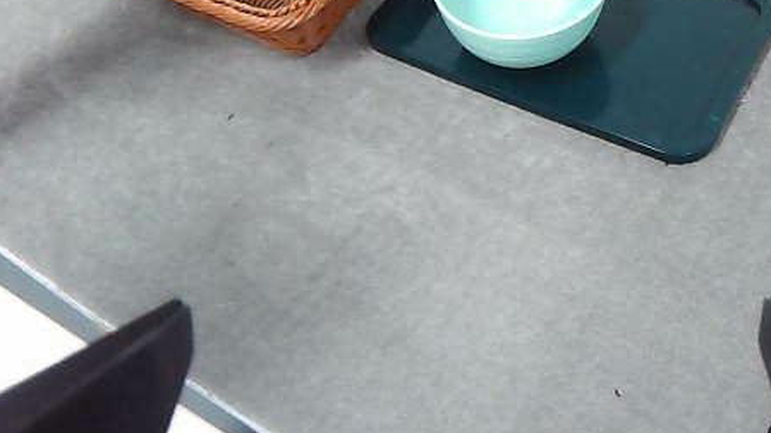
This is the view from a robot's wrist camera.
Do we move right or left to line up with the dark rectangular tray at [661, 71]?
right

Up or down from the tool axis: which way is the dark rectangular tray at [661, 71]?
down

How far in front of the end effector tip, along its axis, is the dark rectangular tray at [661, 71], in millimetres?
~402 millimetres

